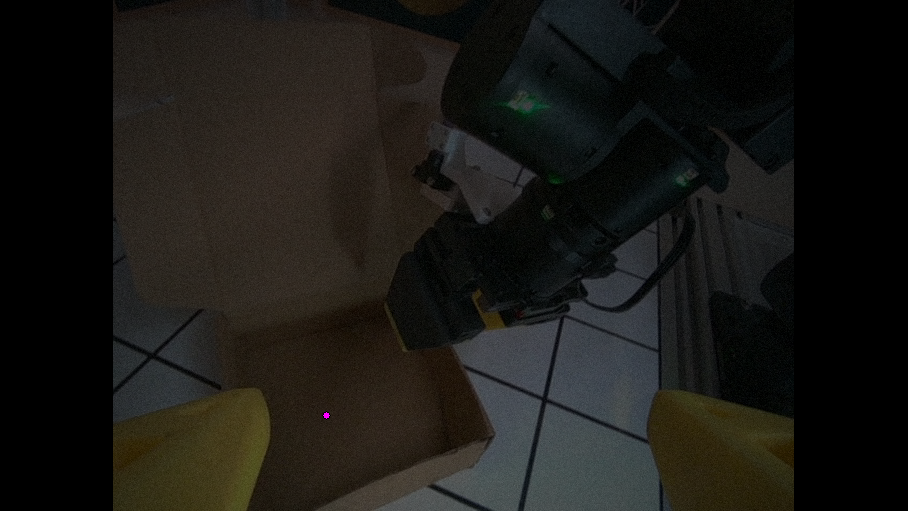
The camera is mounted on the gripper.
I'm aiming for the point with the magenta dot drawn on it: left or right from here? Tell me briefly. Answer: Confirmed: left.
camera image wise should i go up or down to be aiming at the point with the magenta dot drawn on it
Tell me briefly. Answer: In the picture, down.
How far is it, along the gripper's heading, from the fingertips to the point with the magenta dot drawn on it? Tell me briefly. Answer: Approximately 15.9 cm.
